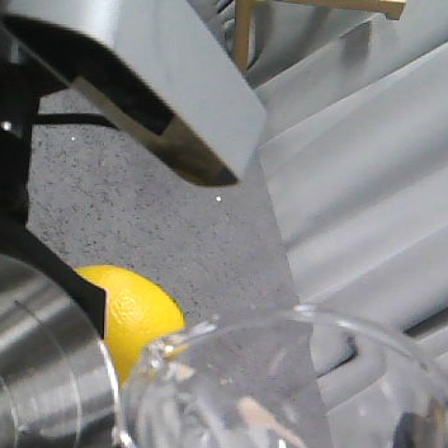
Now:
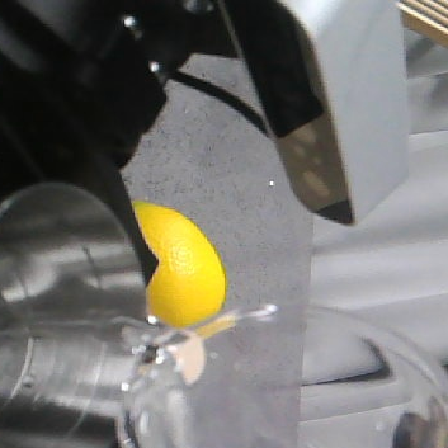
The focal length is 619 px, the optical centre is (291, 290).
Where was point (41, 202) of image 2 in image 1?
moved
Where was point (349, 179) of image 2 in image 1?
moved
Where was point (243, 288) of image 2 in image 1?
[221, 309]
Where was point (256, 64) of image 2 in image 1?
moved
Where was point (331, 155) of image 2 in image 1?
moved
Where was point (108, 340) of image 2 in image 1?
moved
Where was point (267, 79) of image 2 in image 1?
moved
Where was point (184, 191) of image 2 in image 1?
[127, 240]
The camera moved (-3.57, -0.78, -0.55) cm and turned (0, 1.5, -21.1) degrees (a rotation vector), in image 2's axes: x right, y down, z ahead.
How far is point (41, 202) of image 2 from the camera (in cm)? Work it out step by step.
Same point in image 1: it moved, so can't triangulate
Depth by eye ≈ 11.1 cm
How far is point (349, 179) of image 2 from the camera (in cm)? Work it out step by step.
Same point in image 1: it moved, so can't triangulate
Depth by eye ≈ 13.8 cm
